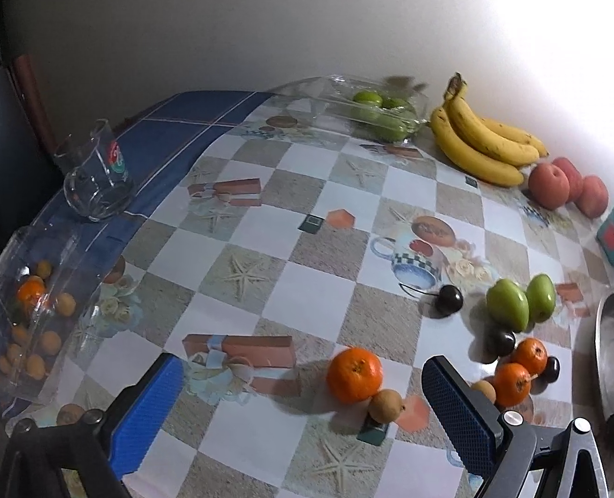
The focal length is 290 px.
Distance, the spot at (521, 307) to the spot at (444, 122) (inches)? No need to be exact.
~11 in
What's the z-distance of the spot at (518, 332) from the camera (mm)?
~203 mm
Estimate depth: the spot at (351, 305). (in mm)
~240 mm
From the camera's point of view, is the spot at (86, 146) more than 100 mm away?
yep
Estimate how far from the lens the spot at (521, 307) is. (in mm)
~199 mm
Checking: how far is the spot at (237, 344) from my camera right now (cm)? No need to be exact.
~22 cm
